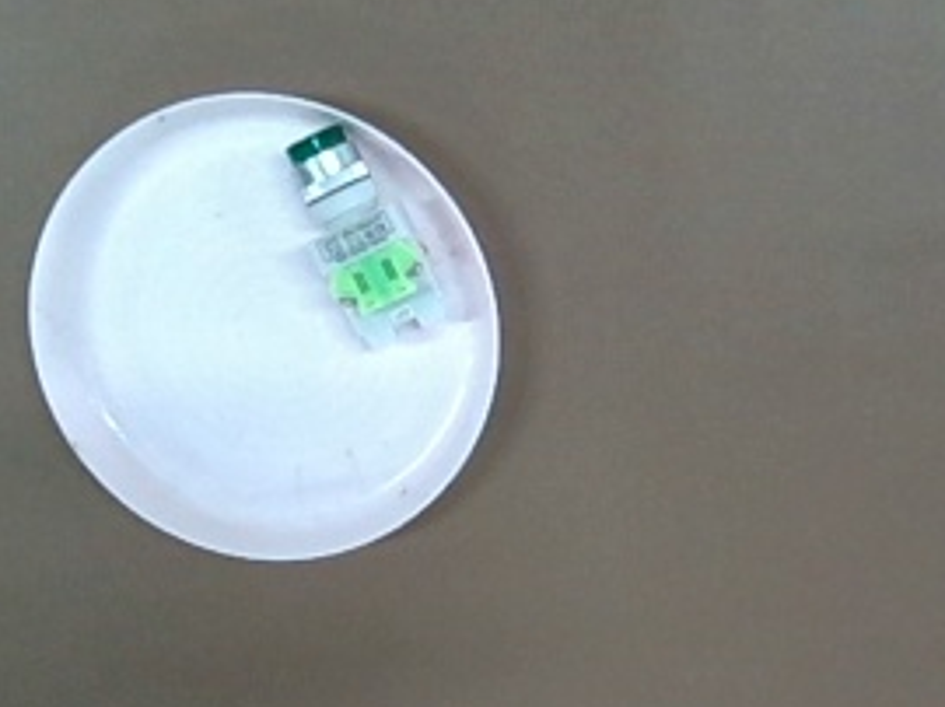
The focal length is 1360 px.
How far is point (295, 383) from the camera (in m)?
0.556
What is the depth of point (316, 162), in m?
0.507
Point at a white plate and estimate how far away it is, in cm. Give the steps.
Position in the image: (215, 390)
Edge pixels: (33, 327), (495, 327)
Size in pixels = 495 - 33 = 462 px
Real size: about 18.4 cm
Distance = focal length * real size / size in pixels = 1360 * 18.4 / 462 = 54.2 cm
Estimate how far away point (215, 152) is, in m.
0.526
